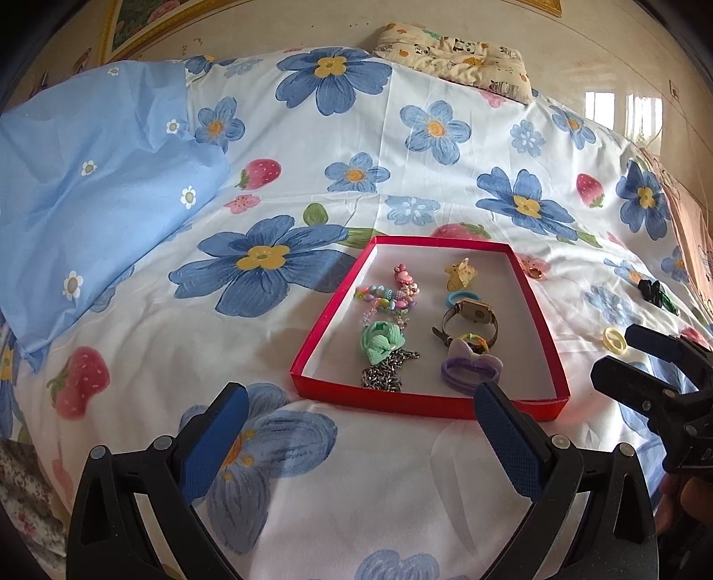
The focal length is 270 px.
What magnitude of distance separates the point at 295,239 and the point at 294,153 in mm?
306

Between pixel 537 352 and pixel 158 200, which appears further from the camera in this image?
pixel 158 200

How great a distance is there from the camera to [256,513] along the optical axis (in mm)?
114

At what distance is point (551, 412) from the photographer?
15.3 cm

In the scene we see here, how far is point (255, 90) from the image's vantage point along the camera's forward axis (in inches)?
19.63

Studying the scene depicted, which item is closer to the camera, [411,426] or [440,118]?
[411,426]

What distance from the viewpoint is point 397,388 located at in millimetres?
212

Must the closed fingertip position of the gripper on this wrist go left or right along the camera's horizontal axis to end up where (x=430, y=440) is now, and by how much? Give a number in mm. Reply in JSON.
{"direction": "right", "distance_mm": 42}

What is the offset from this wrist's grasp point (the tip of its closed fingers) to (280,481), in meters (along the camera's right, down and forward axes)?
(-0.046, 0.067, 0.001)

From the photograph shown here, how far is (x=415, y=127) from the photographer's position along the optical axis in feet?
1.760

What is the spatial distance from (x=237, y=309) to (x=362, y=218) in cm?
30.9

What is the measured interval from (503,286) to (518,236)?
0.194 meters

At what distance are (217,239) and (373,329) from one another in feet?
1.136

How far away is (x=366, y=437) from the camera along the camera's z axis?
0.154 meters

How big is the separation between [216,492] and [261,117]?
0.736 m

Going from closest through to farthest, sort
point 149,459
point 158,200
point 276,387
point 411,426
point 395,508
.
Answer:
1. point 149,459
2. point 395,508
3. point 411,426
4. point 276,387
5. point 158,200

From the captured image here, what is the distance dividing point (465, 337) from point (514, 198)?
0.539m

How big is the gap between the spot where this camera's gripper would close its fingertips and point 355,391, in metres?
0.063

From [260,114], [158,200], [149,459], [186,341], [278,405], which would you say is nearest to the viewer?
[149,459]

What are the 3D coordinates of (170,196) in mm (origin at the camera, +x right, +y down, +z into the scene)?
(-389, -223, 431)

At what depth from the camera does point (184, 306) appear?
11.57 inches

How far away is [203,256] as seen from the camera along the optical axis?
0.391 meters

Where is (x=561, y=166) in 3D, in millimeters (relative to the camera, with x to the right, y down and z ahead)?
(566, -395, 550)

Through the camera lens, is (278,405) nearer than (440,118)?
Yes

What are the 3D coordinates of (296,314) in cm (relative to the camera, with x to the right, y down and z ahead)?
(-6.9, 0.9, 29.0)

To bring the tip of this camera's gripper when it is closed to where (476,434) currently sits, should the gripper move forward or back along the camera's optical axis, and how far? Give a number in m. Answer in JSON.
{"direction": "forward", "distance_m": 0.024}

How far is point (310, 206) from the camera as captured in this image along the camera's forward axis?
0.521 metres
